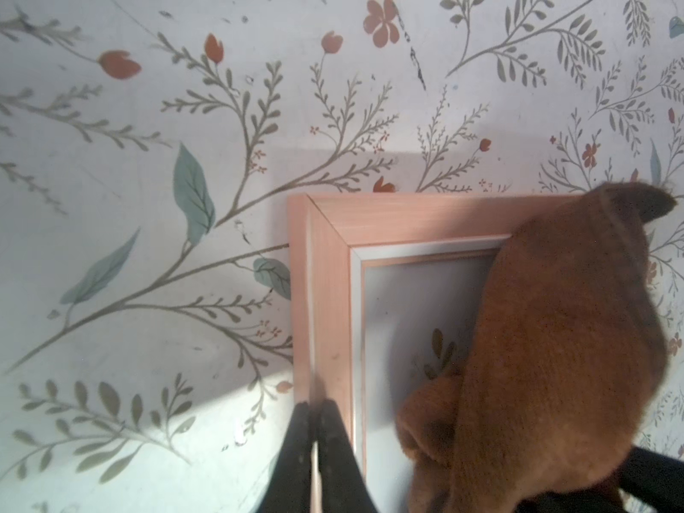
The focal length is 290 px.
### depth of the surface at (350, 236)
around 101 mm

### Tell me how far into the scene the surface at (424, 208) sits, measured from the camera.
around 112 mm

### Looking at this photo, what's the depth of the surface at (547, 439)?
around 86 mm

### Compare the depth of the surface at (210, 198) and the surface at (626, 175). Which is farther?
the surface at (626, 175)

